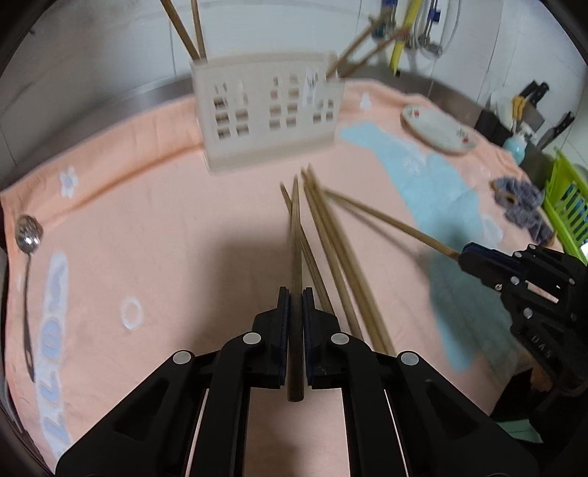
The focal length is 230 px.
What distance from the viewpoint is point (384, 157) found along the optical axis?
1.061 feet

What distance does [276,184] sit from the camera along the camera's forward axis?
10.24 inches

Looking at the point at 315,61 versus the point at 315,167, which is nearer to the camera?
the point at 315,61

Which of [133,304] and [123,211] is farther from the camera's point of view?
[123,211]

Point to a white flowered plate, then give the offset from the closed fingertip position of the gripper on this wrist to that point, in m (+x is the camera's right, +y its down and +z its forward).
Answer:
(439, 130), offset (0.341, -0.289, 0.285)

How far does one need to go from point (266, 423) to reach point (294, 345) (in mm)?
78

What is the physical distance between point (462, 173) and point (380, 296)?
32.4 centimetres

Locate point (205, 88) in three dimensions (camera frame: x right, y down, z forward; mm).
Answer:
(-90, -149, 178)

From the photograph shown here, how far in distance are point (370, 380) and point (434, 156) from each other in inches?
16.65

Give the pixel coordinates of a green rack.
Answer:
(566, 213)

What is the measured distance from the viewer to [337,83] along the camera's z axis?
238 millimetres

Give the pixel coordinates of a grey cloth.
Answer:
(522, 206)

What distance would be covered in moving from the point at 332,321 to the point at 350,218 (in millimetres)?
161

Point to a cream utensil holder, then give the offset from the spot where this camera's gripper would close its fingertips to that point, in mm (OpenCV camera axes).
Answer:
[270,110], offset (-29, -180, 99)

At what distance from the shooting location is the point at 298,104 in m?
0.237

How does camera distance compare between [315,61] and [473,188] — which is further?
[473,188]

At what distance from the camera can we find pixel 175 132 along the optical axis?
259 mm

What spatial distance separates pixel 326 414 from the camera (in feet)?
0.407

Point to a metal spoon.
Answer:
(28, 257)

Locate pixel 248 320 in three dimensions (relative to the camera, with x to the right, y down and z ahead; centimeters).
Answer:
(-3.7, 6.4, 16.5)

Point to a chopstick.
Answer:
(296, 235)

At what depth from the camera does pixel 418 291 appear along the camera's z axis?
18.9 centimetres

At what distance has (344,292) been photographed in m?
0.185
